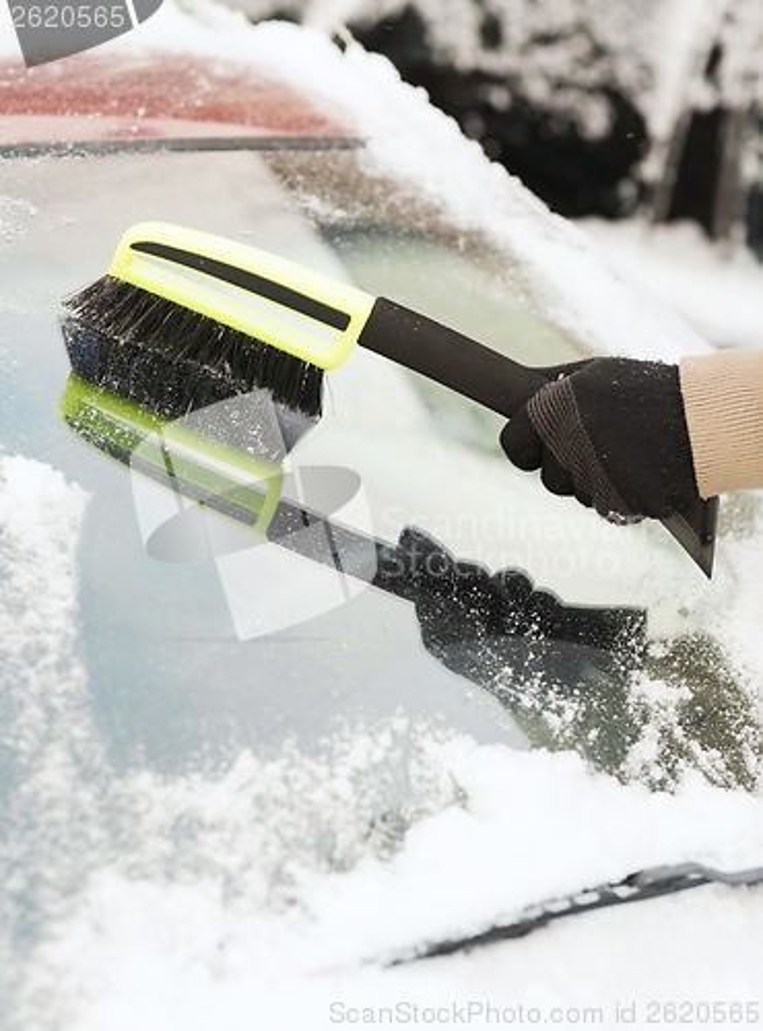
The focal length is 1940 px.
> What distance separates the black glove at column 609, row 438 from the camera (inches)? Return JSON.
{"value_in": 36.3}
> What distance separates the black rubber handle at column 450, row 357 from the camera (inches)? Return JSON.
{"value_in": 36.7}
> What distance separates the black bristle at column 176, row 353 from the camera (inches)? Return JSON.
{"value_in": 38.8}
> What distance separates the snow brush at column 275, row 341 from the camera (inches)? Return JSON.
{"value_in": 38.1}
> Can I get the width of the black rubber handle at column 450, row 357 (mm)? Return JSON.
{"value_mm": 25}
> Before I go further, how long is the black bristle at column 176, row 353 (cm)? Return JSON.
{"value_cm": 13.5}
